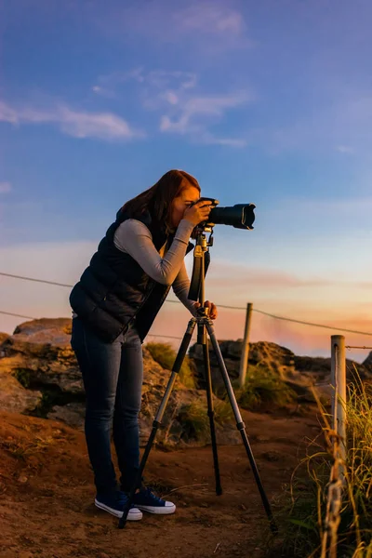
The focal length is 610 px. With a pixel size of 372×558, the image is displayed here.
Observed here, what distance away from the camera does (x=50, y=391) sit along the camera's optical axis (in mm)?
6715

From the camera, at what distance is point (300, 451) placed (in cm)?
633

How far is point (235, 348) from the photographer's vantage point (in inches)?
411

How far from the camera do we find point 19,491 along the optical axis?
4602 mm

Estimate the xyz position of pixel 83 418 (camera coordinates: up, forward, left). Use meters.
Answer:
(-1.44, 6.31, 1.06)

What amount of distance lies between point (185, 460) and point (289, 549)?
2.58 m

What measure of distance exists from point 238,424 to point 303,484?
1191 mm

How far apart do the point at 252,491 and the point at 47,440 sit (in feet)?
6.26

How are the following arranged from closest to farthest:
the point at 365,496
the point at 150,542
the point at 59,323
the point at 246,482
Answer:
the point at 365,496
the point at 150,542
the point at 246,482
the point at 59,323

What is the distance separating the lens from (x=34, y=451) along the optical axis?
5.26 meters

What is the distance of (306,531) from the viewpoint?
10.1ft

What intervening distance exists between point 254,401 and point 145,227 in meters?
5.89

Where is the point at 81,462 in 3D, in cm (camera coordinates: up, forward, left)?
(-158, 525, 90)

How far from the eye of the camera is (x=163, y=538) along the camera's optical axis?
12.3ft

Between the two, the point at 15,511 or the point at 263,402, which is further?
the point at 263,402

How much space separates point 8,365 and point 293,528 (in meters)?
4.58

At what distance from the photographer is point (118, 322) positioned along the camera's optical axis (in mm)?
3699

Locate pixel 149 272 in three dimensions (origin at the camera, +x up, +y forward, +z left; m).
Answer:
(0.04, 3.50, 0.21)

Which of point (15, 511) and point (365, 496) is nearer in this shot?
point (365, 496)

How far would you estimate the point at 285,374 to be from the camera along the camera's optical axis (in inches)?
405

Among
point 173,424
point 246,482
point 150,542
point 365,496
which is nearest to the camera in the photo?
point 365,496

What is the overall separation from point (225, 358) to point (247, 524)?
6301mm

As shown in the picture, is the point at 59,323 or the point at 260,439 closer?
the point at 260,439
